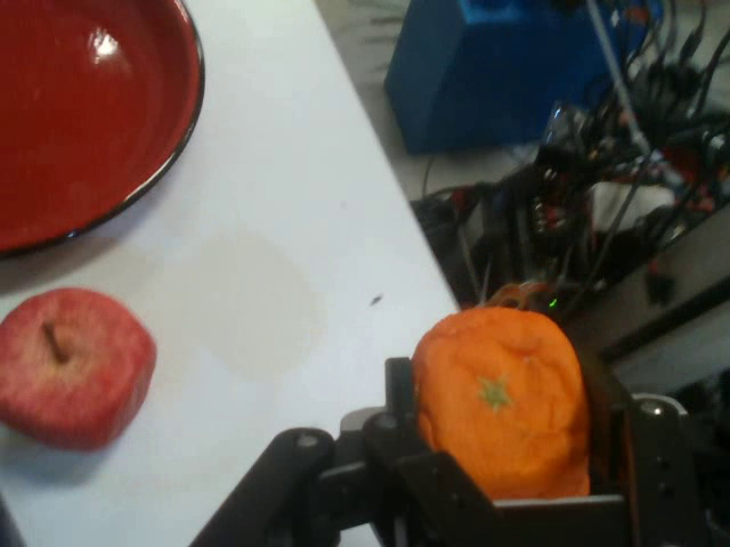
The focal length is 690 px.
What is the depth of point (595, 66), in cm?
103.1
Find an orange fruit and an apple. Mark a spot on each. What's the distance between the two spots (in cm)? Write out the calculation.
Orange fruit: pixel (501, 399), depth ≈ 15.7 cm
Apple: pixel (70, 365), depth ≈ 29.2 cm
Gap in the image plane ≈ 15.5 cm
Depth gap = 29.2 - 15.7 = 13.5 cm
Distance = √(gap in the image plane² + depth gap²) = √(15.5² + 13.5²) = 20.6 cm
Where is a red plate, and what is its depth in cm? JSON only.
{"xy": [80, 114], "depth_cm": 40.5}
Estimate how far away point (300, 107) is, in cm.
44.8
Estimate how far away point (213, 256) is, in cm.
39.1
